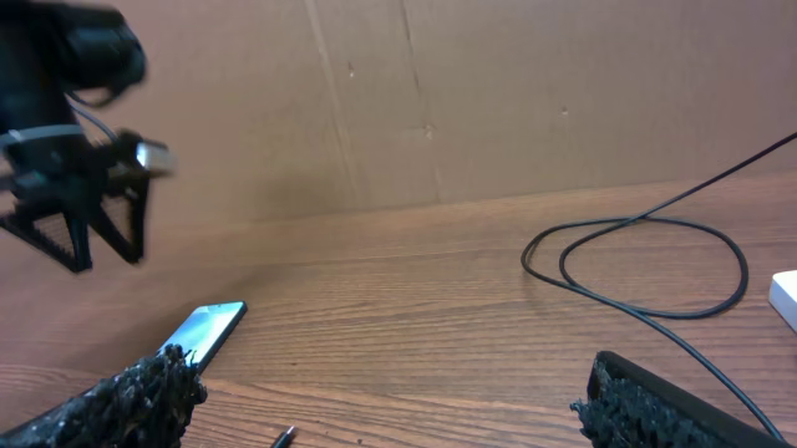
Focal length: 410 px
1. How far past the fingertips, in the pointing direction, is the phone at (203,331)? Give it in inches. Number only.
11.5
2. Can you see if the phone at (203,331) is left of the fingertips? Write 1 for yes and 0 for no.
1
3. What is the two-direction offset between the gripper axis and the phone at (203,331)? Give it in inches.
left by 8.7 and down by 9.2
